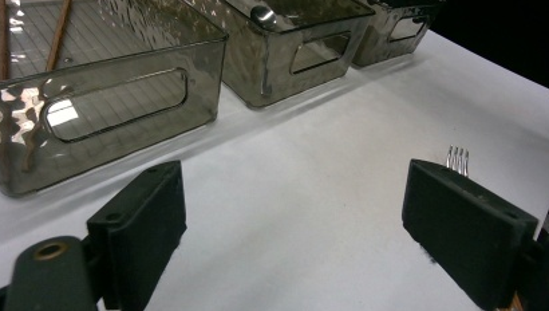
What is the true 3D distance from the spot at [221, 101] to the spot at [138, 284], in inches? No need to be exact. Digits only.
9
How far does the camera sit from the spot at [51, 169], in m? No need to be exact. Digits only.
0.17
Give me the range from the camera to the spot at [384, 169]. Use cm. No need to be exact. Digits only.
26
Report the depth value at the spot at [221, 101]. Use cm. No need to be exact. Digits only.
27
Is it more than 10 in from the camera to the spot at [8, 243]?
nope
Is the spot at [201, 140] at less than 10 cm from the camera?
nope
